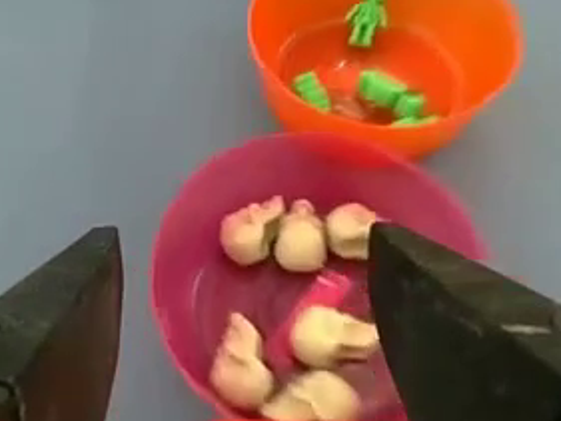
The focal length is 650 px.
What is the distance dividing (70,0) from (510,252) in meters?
0.26

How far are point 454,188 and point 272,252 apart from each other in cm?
9.0

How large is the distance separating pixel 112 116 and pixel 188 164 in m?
0.05

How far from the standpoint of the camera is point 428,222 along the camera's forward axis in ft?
0.86

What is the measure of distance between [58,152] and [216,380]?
136 millimetres

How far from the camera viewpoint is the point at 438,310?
0.285ft

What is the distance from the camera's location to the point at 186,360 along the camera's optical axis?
234 millimetres

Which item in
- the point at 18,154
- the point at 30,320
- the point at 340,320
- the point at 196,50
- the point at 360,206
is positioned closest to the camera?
the point at 30,320

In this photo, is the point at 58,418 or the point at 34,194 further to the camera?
the point at 34,194

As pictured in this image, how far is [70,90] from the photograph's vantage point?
0.32m

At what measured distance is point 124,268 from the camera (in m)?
0.27

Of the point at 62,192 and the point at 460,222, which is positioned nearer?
the point at 460,222

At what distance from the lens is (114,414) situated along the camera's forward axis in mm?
244

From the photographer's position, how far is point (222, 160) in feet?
0.83

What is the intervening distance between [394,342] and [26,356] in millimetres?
56

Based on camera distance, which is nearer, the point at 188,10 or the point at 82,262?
the point at 82,262

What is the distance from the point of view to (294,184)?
27.1 cm

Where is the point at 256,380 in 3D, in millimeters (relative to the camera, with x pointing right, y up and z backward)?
(-9, -60, -234)

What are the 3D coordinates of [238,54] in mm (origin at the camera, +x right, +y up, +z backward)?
(-22, 81, -332)

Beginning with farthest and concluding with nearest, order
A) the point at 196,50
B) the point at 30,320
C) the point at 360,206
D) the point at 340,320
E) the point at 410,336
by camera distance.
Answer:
the point at 196,50 > the point at 360,206 > the point at 340,320 > the point at 410,336 > the point at 30,320

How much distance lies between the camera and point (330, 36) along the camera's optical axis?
33.3 cm

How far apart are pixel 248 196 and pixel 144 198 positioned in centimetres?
5.4

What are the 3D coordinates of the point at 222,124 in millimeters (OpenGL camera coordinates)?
(-29, 41, -310)
